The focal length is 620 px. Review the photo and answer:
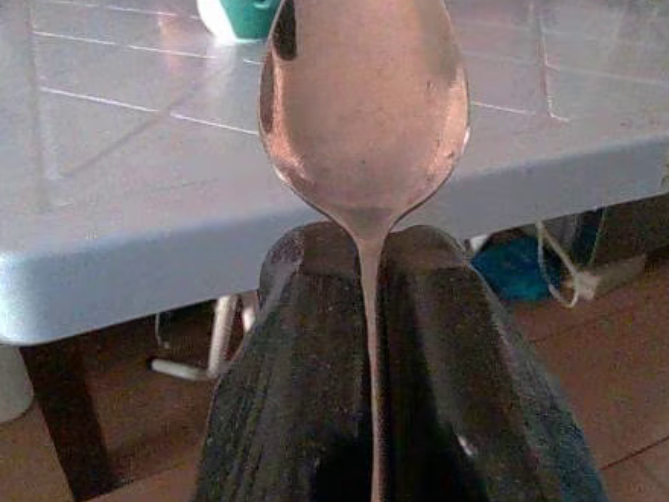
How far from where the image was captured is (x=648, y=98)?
0.403 meters

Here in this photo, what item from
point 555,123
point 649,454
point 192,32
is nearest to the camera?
point 555,123

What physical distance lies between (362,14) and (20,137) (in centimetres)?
27.1

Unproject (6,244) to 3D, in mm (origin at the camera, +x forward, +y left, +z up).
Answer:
(236, 128, 3)

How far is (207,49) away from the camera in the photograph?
45.9 centimetres

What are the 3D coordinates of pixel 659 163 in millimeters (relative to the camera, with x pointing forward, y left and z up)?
(347, -181, 49)

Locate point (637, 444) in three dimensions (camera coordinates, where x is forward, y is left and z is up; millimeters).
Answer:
(1037, -495, -316)

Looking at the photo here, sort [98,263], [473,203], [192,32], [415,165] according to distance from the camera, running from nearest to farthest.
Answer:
[415,165]
[98,263]
[473,203]
[192,32]

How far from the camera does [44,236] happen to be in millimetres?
241

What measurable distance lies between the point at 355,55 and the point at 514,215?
21.9 centimetres

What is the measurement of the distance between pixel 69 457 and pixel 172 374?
26.5 cm

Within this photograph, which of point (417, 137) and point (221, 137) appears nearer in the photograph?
point (417, 137)

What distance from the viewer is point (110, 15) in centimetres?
55.8

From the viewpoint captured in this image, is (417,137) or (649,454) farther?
(649,454)

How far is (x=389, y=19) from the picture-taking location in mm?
115

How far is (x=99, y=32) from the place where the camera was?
50.5 centimetres

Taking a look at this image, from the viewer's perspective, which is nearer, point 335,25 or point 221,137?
point 335,25

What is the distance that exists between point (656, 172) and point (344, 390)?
0.342 metres

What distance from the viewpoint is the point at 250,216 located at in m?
0.257

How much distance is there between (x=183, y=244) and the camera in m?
0.247

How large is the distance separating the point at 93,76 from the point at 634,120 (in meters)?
0.347

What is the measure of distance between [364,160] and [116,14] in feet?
1.771

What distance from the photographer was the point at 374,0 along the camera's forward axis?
0.116 m
